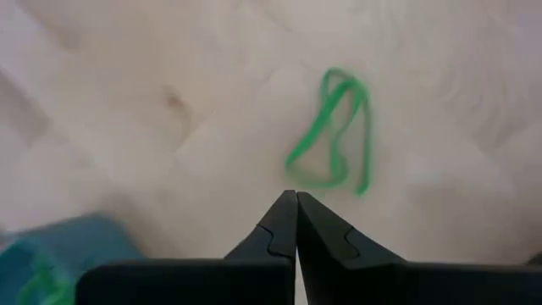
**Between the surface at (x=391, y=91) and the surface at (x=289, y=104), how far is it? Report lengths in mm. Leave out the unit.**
62

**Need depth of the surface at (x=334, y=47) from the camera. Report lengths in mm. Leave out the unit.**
164

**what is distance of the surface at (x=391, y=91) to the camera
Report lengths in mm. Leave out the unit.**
163

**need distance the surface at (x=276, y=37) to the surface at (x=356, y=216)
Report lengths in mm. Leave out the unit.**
122

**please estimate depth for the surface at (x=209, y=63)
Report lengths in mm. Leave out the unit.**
173

